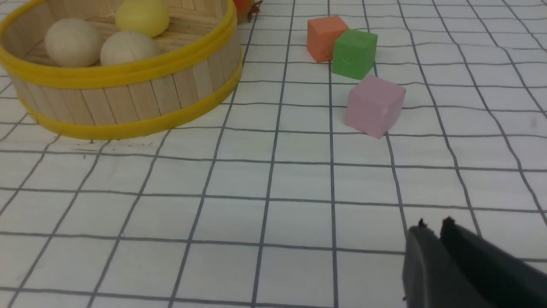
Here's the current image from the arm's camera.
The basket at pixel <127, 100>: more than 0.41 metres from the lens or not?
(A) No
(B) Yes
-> (A)
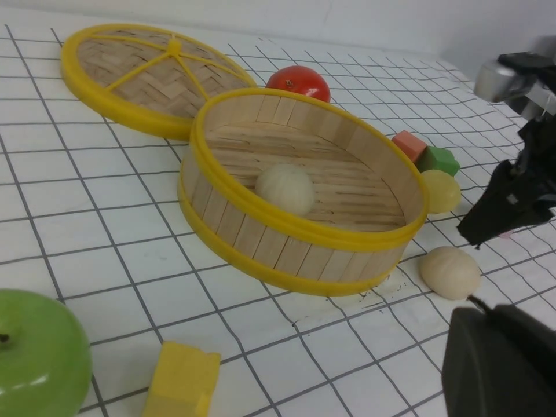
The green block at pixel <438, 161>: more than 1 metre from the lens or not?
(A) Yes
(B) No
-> (B)
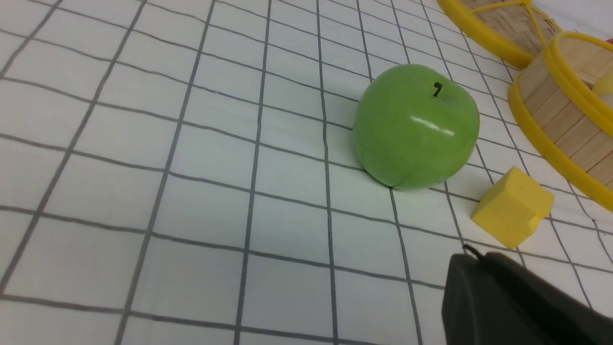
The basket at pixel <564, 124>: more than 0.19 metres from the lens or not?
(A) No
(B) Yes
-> (B)
